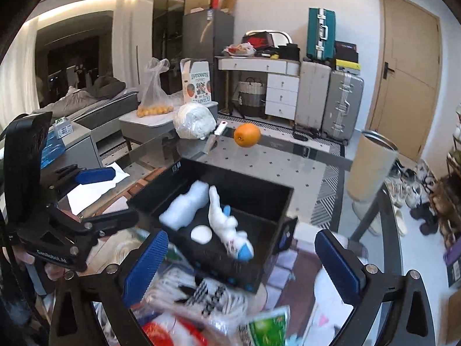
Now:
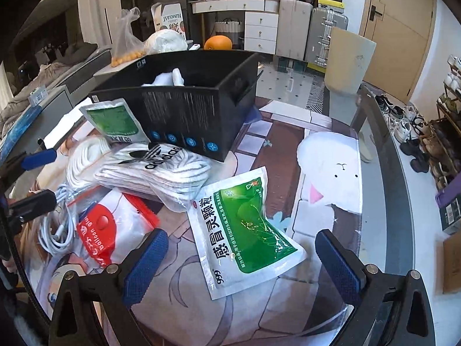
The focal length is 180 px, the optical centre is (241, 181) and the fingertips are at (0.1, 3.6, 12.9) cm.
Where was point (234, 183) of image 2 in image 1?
[265, 317]
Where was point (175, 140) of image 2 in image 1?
[217, 274]
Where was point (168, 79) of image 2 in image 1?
[204, 193]
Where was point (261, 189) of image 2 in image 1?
[284, 323]
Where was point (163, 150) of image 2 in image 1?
[210, 289]
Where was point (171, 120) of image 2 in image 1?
[212, 259]
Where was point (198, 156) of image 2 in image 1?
[238, 295]
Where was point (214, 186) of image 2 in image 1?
[250, 318]
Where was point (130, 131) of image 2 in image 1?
[174, 258]
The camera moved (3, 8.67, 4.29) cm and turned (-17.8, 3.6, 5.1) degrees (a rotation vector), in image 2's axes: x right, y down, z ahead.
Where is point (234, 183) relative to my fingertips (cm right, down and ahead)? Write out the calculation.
Match in image 1: (265, 317)
Lens distortion: too large to triangulate
Depth by eye ≈ 14.0 cm
Right of the camera = (x − centre x) × depth ÷ focal length = (234 − 241) × 14.0 ÷ 180 = -0.5 cm
Down from the camera = (y − centre y) × depth ÷ focal length = (183 − 181) × 14.0 ÷ 180 = 0.2 cm
Offset = (right, down, depth) − fingertips = (-0.5, 0.2, 14.0) − (0.1, 3.6, 12.9) = (-0.6, -3.4, 1.1) cm
Would the fingertips close on that exact spot? no
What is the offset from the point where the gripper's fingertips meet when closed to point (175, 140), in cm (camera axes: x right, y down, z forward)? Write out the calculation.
Match in image 1: (217, 274)
Lens distortion: too large to triangulate
Depth by eye ≈ 15.9 cm
Right of the camera ≈ -6.3 cm
Down from the camera ≈ -3.9 cm
Offset = (right, down, depth) − fingertips = (-6.3, -3.9, 15.9) − (0.1, 3.6, 12.9) = (-6.4, -7.5, 3.0) cm
Would the fingertips close on that exact spot? no
